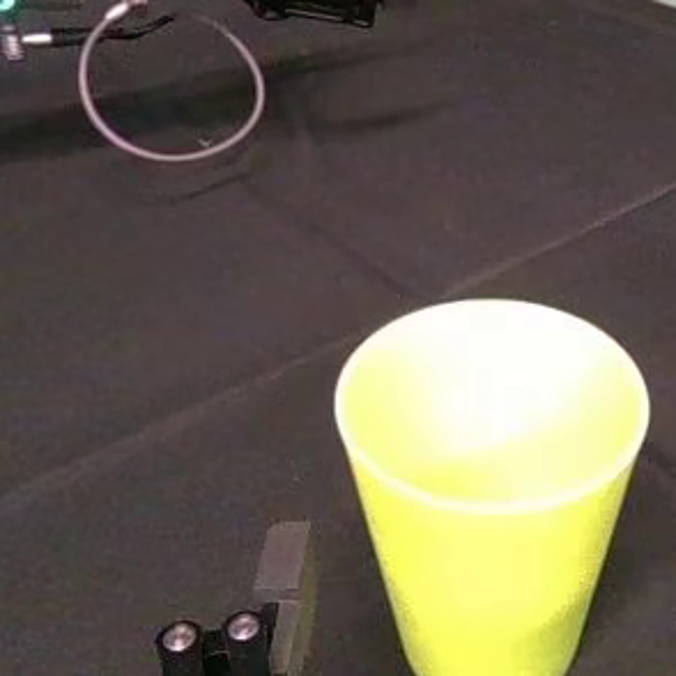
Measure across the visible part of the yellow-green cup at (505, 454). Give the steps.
Physical size ~ 8.8 cm
Edges: (461, 303), (568, 664)
Size in the image = sqrt((568 - 461)**2 + (664 - 303)**2) = 377 px
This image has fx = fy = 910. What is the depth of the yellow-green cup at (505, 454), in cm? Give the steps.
Depth = focal length * physical size / size in the image = 910 * 8.8 / 377 = 21.2 cm
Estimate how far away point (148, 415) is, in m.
0.30
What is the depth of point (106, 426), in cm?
29.8
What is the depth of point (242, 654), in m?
0.15
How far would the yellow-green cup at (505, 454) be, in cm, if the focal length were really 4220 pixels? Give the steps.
Depth = focal length * physical size / size in the image = 4220 * 8.8 / 377 = 98.5 cm
